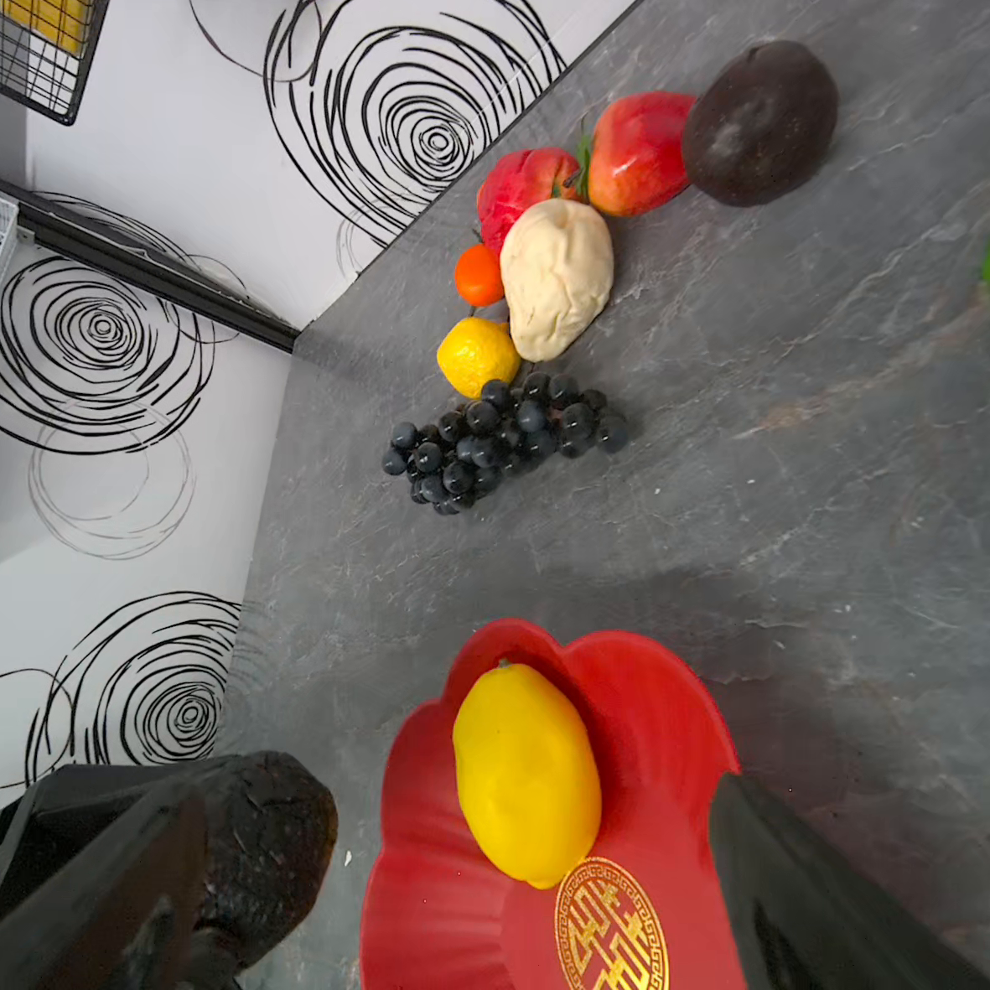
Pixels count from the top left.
If you trim the photo inward from its right edge, which gets cut off first, the dark avocado @ (761,121) or the yellow lemon @ (526,768)?
=> the dark avocado
A box must be placed so both the dark avocado @ (761,121) and the yellow lemon @ (526,768) are to its left in the image. Which one should it sit just beside, the yellow lemon @ (526,768) or the dark avocado @ (761,121)?
=> the dark avocado
